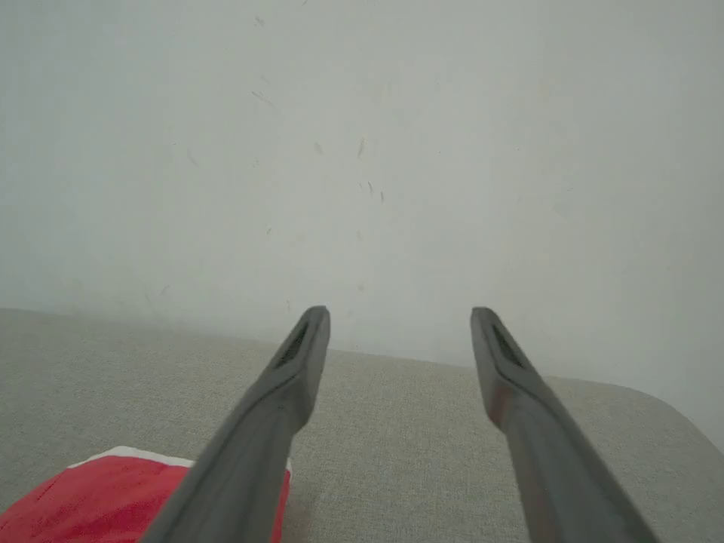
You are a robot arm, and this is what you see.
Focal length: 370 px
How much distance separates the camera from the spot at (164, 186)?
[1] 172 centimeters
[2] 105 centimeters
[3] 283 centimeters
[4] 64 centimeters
4
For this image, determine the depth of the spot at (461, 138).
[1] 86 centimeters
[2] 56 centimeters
2
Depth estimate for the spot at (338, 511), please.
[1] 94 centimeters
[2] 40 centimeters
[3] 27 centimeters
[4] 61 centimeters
3
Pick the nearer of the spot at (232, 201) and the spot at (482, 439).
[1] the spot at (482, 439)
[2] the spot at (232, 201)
1
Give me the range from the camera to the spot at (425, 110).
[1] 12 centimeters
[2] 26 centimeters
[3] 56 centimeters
3
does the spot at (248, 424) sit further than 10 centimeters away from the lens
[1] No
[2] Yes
1
